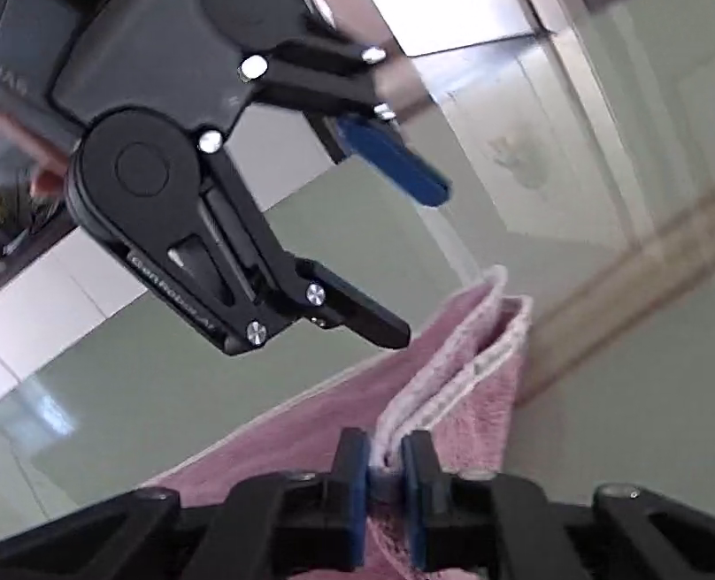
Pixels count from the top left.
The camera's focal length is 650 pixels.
Q: When you look at this photo, can you tell me which of the two, the point at [618, 68] or the point at [23, 270], is positioned farther away from the camera that took it? Reply in plain English.
A: Between the point at [618, 68] and the point at [23, 270], the object deeper in the scene is the point at [23, 270].
Q: Based on this photo, what's the distance between the point at [23, 270] and the point at [484, 200], in cm? Reply in plain English.
A: The distance of the point at [23, 270] from the point at [484, 200] is about 160 centimetres.
Q: The point at [61, 261] — depth, in cm? Reply in plain English.
A: Looking through the camera, the point at [61, 261] is about 162 centimetres away.
Q: Is the point at [656, 276] at a shallower depth than the point at [26, 345]?
A: yes
Q: The point at [484, 200] is less than 24 centimetres from camera, true?
A: no
Q: Report the point-to-point distance between the point at [656, 276] and the point at [73, 298]. (Unit: cm) Reply in plain English.
A: As the crow flies, the point at [656, 276] to the point at [73, 298] is 168 centimetres.
Q: I'd like to know the distance between the point at [618, 68] and the point at [26, 345]. (Unit: cm) Reply in plain English.
A: Between the point at [618, 68] and the point at [26, 345], the distance is 174 centimetres.
Q: I'm checking: the point at [73, 298] further than 130 centimetres from the camera?
A: yes
